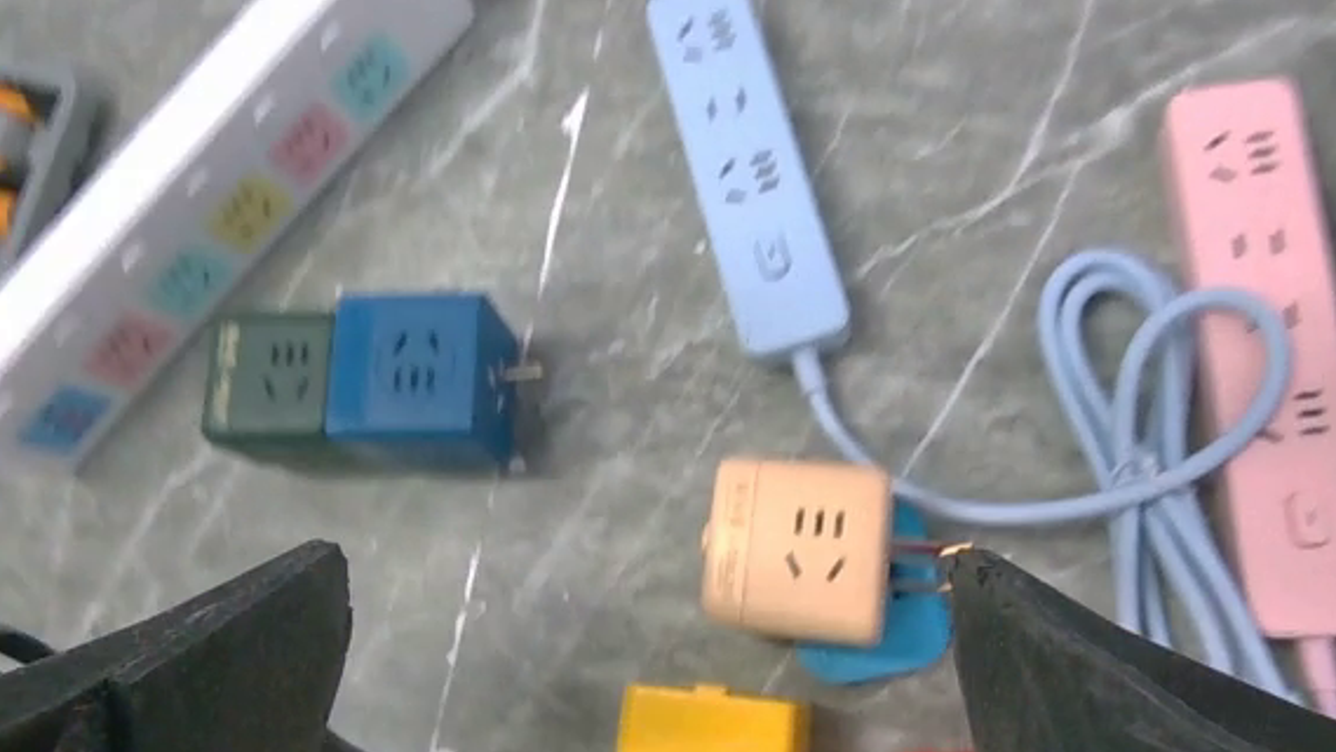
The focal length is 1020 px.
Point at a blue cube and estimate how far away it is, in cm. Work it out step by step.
Pixel: (426, 346)
Edges: (419, 467), (426, 295)
Span in the image = sqrt((426 - 419)**2 + (467 - 295)**2) = 172 px
Actual span ~ 6.9 cm
Depth = focal length * actual span / span in the image = 1020 * 6.9 / 172 = 40.9 cm
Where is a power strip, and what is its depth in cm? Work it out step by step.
Pixel: (355, 17)
Edges: (133, 135), (264, 252)
Span in the image = sqrt((264 - 133)**2 + (252 - 135)**2) = 176 px
Actual span ~ 7.6 cm
Depth = focal length * actual span / span in the image = 1020 * 7.6 / 176 = 44.0 cm
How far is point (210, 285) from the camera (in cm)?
47.7
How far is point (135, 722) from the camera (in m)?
0.092
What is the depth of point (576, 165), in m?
0.465
